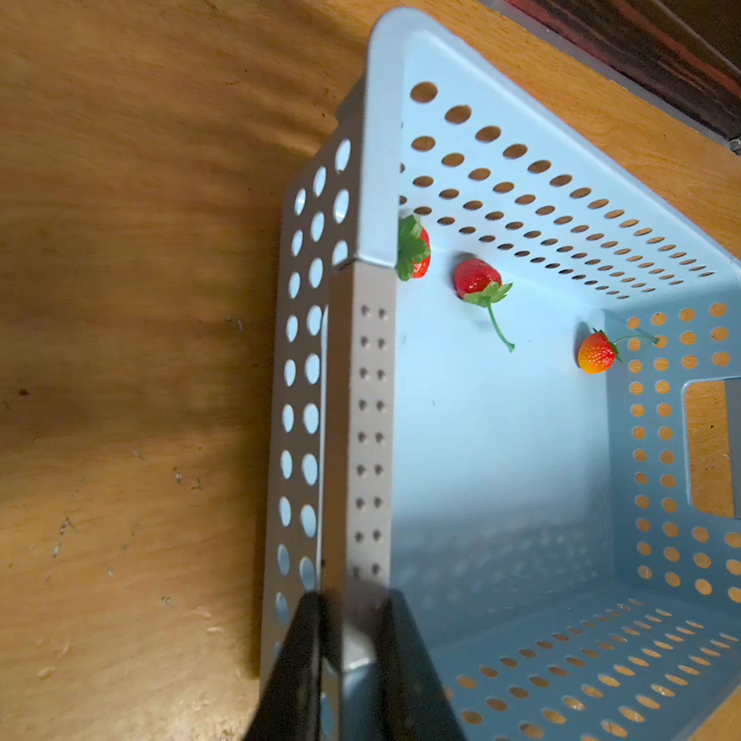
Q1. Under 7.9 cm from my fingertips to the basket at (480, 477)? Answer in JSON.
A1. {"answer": false}

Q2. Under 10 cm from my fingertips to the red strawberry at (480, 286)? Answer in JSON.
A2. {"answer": false}

